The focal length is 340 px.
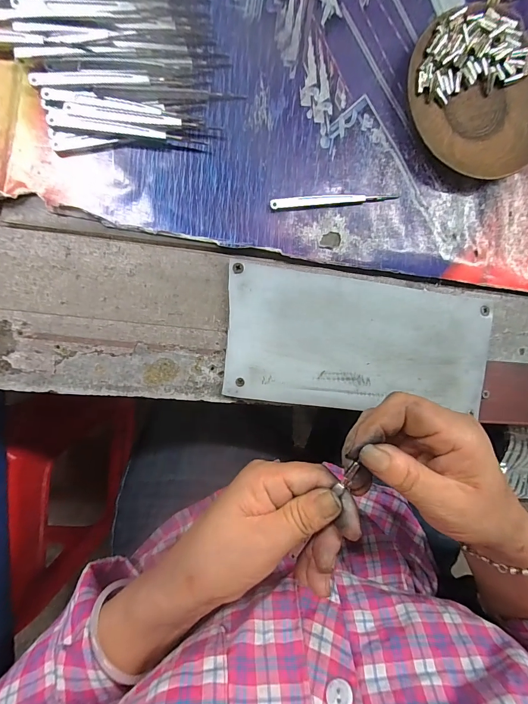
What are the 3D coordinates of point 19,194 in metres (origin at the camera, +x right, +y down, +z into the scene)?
(-0.150, -0.096, 0.223)

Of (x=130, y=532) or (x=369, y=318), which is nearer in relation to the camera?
(x=369, y=318)

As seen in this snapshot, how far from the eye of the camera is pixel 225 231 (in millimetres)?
241

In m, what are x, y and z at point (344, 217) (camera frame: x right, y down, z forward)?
(0.059, -0.097, 0.252)

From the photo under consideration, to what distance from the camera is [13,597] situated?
1.281 feet

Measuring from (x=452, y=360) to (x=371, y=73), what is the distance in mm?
216

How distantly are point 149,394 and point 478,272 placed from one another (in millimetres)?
262

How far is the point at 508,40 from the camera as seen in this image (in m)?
0.25

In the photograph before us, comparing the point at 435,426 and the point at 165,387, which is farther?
the point at 165,387

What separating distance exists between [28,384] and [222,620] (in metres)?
0.20

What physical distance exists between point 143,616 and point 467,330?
0.29 m

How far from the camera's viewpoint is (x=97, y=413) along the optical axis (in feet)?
2.30

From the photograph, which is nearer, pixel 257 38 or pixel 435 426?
pixel 435 426

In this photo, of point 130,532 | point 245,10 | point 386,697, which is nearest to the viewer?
point 386,697

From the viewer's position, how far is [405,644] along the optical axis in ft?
0.68

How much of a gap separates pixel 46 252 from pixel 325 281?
18.5cm

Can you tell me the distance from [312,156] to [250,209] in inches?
2.33

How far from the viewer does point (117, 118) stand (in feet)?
0.74

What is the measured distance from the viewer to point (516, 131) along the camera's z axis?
258 mm

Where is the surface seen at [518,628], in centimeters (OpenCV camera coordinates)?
(20.2, 21.9, 25.6)

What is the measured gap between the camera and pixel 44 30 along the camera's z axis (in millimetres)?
217

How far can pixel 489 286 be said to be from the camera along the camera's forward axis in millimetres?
262

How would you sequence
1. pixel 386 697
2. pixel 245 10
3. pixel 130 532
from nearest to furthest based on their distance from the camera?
1. pixel 386 697
2. pixel 245 10
3. pixel 130 532
